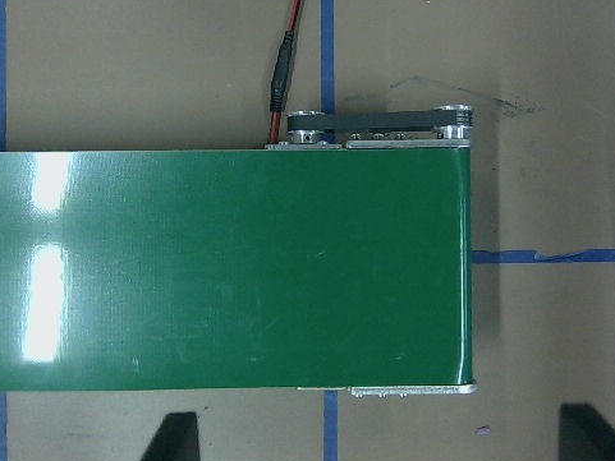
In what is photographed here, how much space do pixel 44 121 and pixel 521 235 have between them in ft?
1.194

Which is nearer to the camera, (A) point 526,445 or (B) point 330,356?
(B) point 330,356

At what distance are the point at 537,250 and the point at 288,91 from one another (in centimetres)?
22.2

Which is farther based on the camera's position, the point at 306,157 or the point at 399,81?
the point at 399,81

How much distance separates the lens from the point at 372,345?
378 millimetres

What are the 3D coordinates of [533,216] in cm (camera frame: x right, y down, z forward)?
(17.0, -1.0, 43.7)

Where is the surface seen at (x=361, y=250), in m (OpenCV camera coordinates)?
(0.034, 0.013, 0.376)

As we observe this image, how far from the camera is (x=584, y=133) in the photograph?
0.432m

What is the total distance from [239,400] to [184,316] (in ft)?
0.340

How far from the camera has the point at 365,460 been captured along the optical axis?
1.479 ft

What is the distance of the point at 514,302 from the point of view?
1.446 ft

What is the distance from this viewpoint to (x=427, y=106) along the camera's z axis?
434mm

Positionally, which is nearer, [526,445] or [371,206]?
[371,206]

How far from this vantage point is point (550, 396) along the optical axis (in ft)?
1.459

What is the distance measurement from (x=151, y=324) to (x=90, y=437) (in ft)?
0.442

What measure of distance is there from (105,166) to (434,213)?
210 millimetres

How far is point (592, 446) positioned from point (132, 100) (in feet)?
1.290

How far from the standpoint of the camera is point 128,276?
15.02 inches

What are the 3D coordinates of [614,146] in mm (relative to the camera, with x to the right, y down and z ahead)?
(231, -63, 432)

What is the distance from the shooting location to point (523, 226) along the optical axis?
1.435 ft

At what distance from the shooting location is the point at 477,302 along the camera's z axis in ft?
1.448
